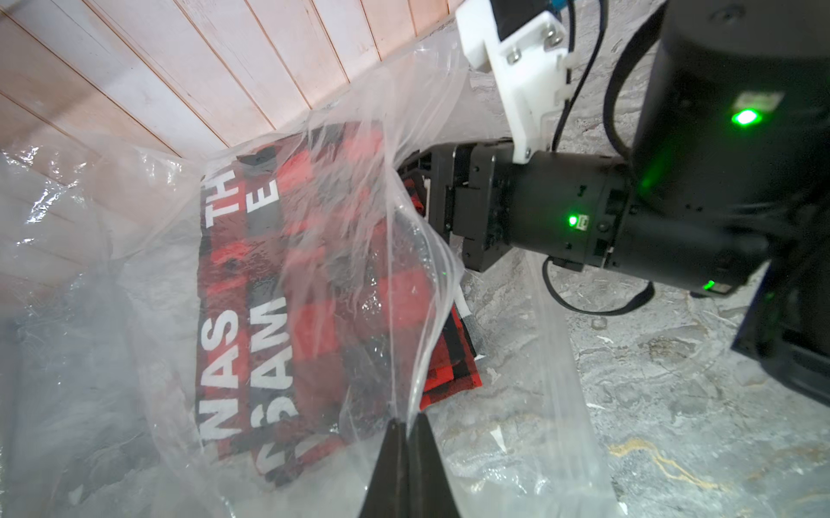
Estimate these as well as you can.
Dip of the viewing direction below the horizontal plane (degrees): 66 deg
